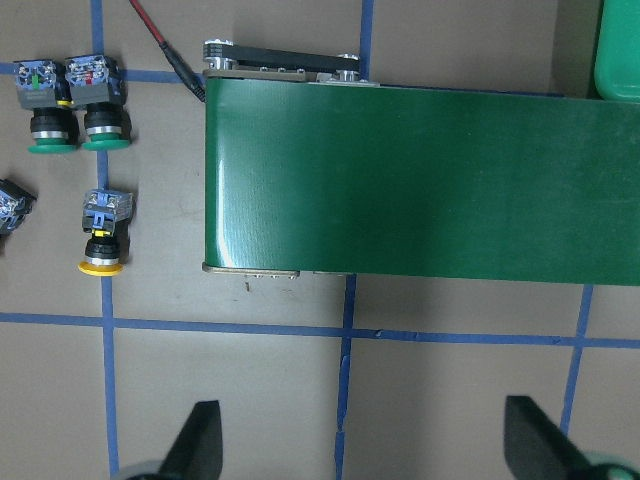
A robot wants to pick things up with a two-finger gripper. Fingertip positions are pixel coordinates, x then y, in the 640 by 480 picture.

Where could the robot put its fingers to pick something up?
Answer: [[76, 233], [147, 226]]

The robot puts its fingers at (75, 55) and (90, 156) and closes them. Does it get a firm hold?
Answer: Yes

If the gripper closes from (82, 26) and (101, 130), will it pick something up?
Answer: No

